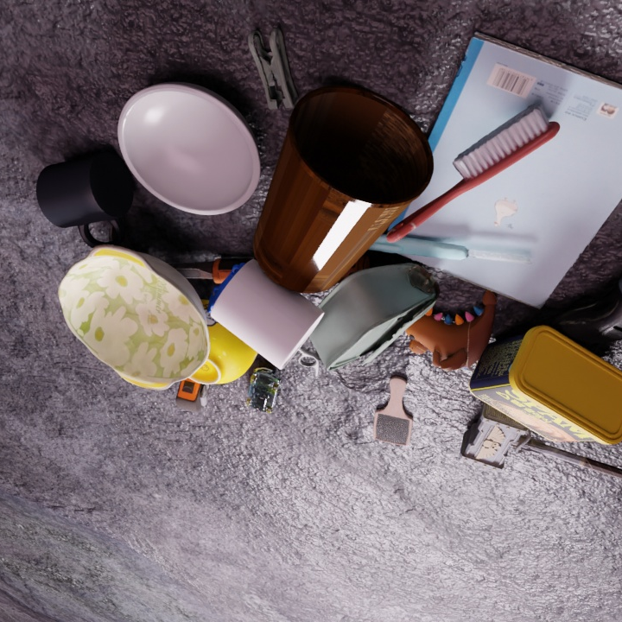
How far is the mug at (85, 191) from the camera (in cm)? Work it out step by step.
Edges: (35, 193), (134, 193)
True span across the view ≈ 10.9 cm
Span in pixels = 134 − 35 = 99 px
Focal length ≈ 790 px
Distance = focal length × true span ÷ span in pixels = 790 × 10.9 ÷ 99 = 87.0 cm
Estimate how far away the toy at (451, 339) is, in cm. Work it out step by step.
Edges: (406, 331), (492, 331)
True span across the view ≈ 9.3 cm
Span in pixels = 492 − 406 = 86 px
Distance = focal length × true span ÷ span in pixels = 790 × 9.3 ÷ 86 = 85.4 cm
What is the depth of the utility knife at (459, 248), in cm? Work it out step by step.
Edges: (371, 246), (531, 252)
True span across the view ≈ 16.0 cm
Span in pixels = √((531 − 371)² + (252 − 246)²) = 160 px
Distance = focal length × true span ÷ span in pixels = 790 × 16.0 ÷ 160 = 79.0 cm
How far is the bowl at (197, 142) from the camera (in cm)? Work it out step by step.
Edges: (119, 149), (258, 149)
True span across the view ≈ 13.8 cm
Span in pixels = 258 − 119 = 139 px
Distance = focal length × true span ÷ span in pixels = 790 × 13.8 ÷ 139 = 78.4 cm
